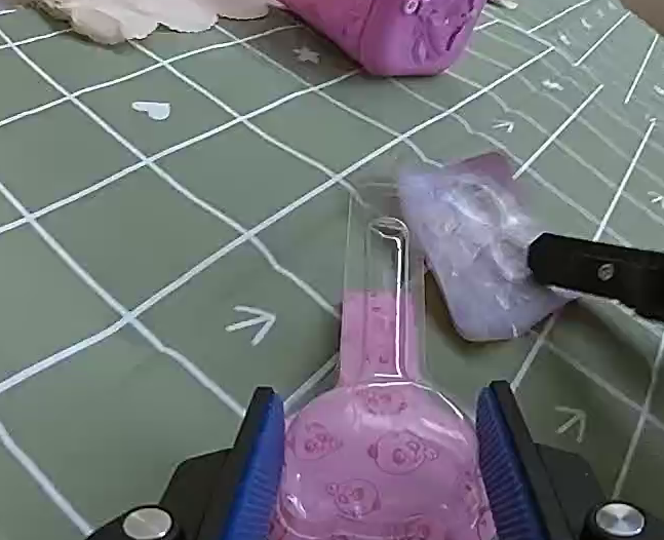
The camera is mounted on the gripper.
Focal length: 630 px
Work out how far the spot at pixel (66, 194) is from the camera's viewpoint. No need to be exact. Say it as you would aloud. nineteen centimetres
What distance separates the spot at pixel (170, 31) from the spot at pixel (66, 194)? No need to be exact. Say it as you would aloud. thirteen centimetres
Would you say the spot at pixel (419, 116) sits under 36 centimetres away from the camera? Return a boolean. true
